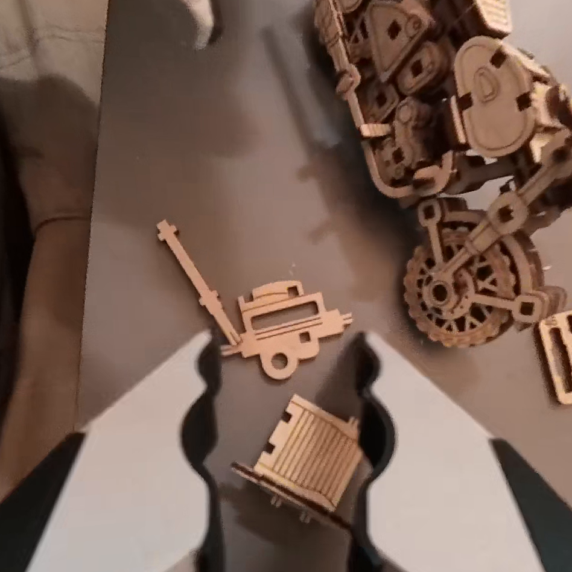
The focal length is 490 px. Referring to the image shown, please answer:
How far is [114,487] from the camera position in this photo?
0.076 m

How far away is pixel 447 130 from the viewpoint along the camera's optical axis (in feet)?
0.419

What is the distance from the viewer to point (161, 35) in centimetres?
17.1

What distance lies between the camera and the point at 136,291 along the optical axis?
161mm

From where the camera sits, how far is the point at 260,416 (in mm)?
154

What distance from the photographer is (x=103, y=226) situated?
0.538ft

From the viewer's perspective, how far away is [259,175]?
0.539 ft

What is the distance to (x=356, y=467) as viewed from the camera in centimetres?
14.9

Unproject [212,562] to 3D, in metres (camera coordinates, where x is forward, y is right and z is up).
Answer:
(0.070, -0.012, -0.044)

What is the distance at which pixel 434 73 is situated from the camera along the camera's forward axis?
130 millimetres
